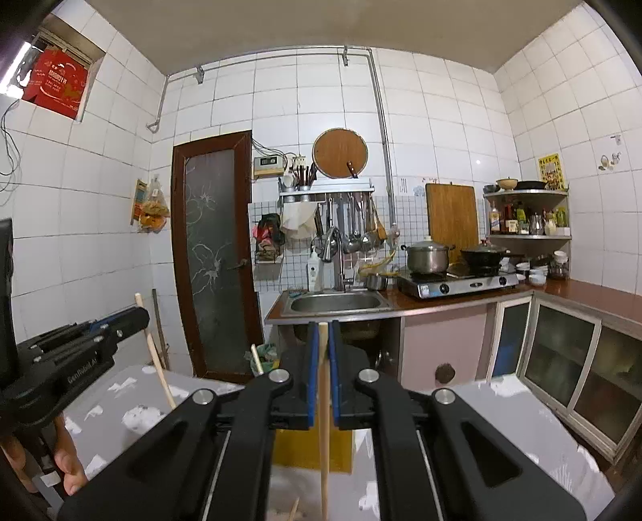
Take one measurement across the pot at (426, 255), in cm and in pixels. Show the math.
Physical span ≈ 18.7 cm
Opposite edges: (426, 239), (430, 274)
Span in pixels = √((430 - 426)² + (274 - 239)²) = 35 px
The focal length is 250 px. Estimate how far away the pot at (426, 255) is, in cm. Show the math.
Depth = focal length × physical span / span in pixels = 250 × 18.7 / 35 = 133.6 cm
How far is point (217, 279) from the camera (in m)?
1.64
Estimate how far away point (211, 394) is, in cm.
6.7
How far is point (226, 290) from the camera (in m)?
1.64
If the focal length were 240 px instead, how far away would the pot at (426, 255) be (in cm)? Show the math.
Depth = focal length × physical span / span in pixels = 240 × 18.7 / 35 = 128.2 cm
